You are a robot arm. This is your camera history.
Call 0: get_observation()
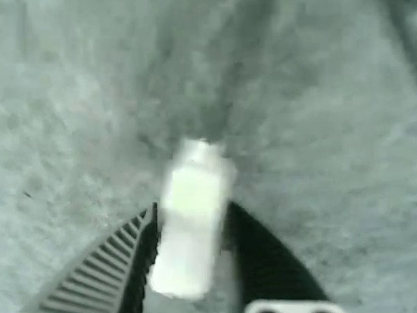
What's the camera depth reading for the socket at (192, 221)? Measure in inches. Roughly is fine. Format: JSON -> {"answer_in": 5}
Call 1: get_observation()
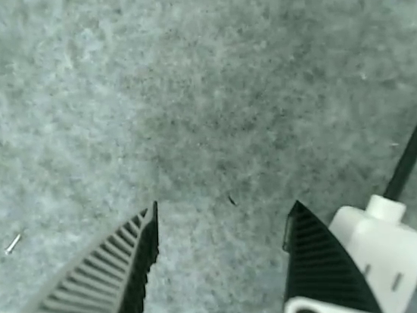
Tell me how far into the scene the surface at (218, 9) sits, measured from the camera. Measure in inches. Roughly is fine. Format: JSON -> {"answer_in": 4}
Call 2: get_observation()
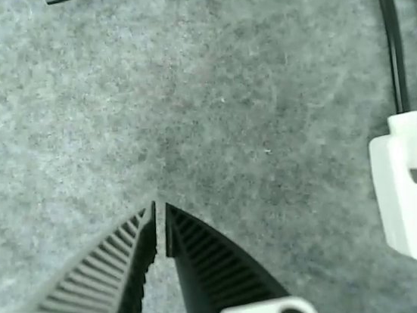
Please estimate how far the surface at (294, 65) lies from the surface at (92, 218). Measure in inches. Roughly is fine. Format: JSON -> {"answer_in": 4}
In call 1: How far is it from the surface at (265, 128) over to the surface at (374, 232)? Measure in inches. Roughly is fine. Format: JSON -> {"answer_in": 2}
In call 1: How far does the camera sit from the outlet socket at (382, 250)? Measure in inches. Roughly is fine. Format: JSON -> {"answer_in": 4}
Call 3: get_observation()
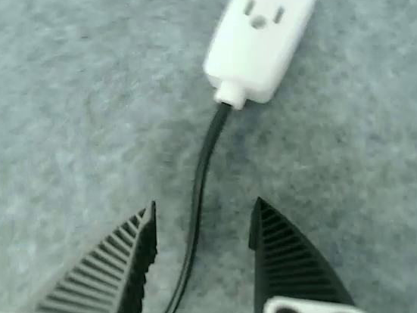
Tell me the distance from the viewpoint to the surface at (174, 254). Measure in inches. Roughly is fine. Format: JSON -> {"answer_in": 6}
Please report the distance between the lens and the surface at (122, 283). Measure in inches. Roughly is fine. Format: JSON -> {"answer_in": 3}
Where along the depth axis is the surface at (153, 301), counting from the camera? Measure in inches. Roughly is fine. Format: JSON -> {"answer_in": 6}
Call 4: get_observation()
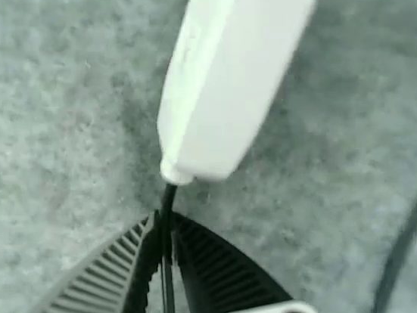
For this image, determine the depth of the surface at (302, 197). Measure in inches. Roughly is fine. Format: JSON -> {"answer_in": 4}
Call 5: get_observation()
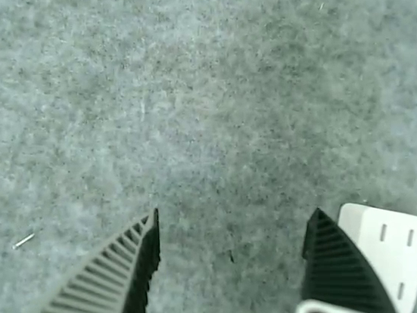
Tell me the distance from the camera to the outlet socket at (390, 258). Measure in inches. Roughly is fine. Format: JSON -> {"answer_in": 5}
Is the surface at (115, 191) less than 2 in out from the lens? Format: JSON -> {"answer": false}
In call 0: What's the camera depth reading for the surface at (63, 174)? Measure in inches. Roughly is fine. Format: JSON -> {"answer_in": 5}
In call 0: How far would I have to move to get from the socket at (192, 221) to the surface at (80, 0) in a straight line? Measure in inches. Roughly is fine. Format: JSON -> {"answer_in": 3}
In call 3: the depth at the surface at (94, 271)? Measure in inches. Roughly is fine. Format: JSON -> {"answer_in": 3}
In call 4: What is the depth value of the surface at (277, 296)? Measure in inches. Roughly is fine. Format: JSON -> {"answer_in": 3}
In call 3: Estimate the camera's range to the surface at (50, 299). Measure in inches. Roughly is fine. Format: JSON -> {"answer_in": 3}
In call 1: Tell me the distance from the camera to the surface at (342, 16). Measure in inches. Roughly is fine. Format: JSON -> {"answer_in": 4}
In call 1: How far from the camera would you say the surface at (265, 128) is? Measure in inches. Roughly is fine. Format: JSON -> {"answer_in": 4}
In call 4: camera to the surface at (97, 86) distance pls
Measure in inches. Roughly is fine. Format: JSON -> {"answer_in": 3}
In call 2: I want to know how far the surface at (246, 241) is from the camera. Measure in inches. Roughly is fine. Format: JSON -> {"answer_in": 5}
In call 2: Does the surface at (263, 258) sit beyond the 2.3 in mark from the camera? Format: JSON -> {"answer": true}
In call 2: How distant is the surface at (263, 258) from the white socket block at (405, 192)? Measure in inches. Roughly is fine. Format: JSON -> {"answer_in": 2}
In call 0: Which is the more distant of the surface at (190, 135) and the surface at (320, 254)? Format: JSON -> {"answer": "surface at (320, 254)"}
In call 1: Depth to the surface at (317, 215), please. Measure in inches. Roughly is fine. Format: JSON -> {"answer_in": 5}
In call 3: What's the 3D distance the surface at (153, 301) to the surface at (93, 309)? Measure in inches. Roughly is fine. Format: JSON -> {"answer_in": 3}
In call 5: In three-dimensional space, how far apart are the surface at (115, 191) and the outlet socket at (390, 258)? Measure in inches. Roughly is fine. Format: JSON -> {"answer_in": 4}
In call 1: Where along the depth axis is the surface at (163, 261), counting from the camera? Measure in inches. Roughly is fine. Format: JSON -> {"answer_in": 5}
